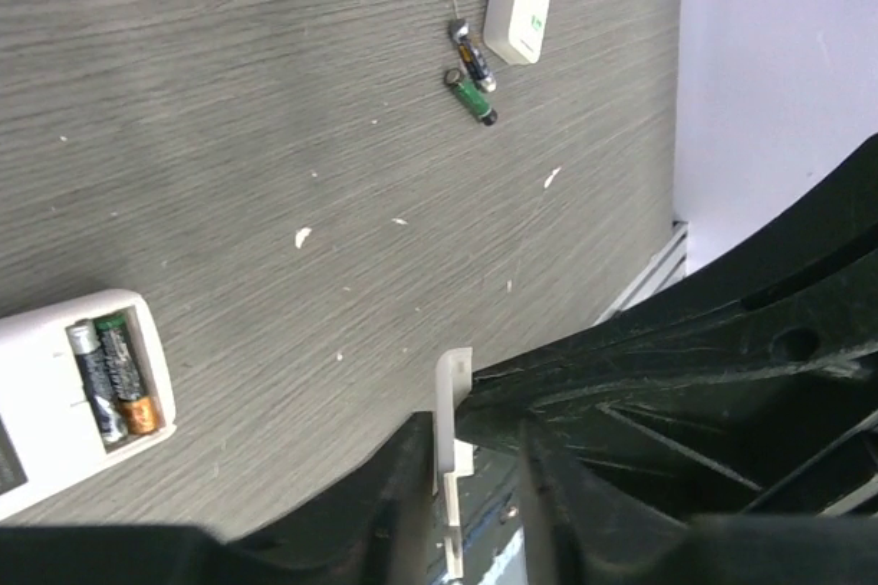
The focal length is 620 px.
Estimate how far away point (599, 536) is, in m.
0.073
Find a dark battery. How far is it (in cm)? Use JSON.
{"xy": [135, 401], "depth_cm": 20.7}
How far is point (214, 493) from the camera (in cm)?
25.7
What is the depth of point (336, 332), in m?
0.298
